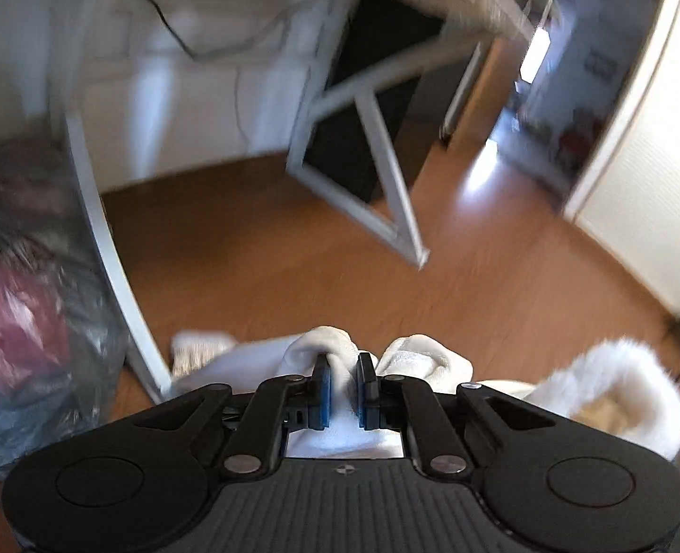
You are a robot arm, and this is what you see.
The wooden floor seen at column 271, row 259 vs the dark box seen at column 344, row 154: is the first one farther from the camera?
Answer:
No
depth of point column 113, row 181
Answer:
29.4 inches
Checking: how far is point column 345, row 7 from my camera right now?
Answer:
33.2 inches
